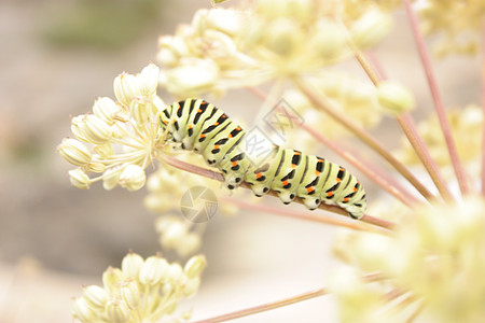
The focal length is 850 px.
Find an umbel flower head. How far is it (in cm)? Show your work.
Location: (116, 135)
Edges: (84, 187), (157, 68)
Apparent span = √((157 − 84)² + (187 − 68)²) = 140 px
Actual span ≈ 2.4 cm
Distance from the camera = focal length × actual span ÷ apparent span = 850 × 2.4 ÷ 140 = 14.6 cm
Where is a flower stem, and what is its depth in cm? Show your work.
Location: (272, 193)
Edges: (162, 158), (395, 225)
Apparent span = √((395 − 162)² + (225 − 158)²) = 242 px
Actual span ≈ 4.2 cm
Distance from the camera = focal length × actual span ÷ apparent span = 850 × 4.2 ÷ 242 = 14.8 cm
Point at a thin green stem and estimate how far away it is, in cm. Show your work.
Location: (409, 129)
Edges: (357, 50), (451, 198)
Apparent span = √((451 − 357)² + (198 − 50)²) = 175 px
Actual span ≈ 3.0 cm
Distance from the camera = focal length × actual span ÷ apparent span = 850 × 3.0 ÷ 175 = 14.6 cm
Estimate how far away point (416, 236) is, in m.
0.108
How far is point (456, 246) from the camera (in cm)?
10.6
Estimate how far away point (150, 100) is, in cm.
14.7
